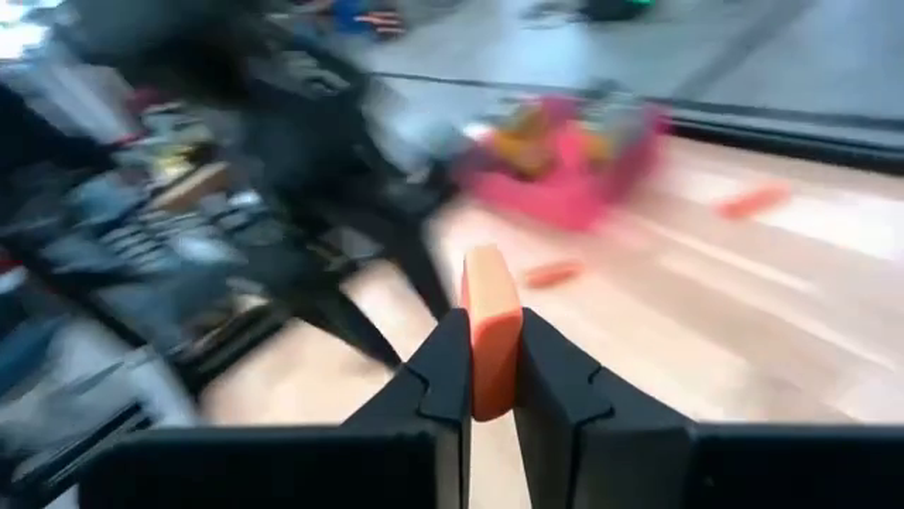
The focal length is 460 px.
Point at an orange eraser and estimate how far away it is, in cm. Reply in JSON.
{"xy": [490, 303], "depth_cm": 9.3}
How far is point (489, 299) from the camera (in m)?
0.09
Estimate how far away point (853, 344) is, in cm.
33.0
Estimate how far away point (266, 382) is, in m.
0.61
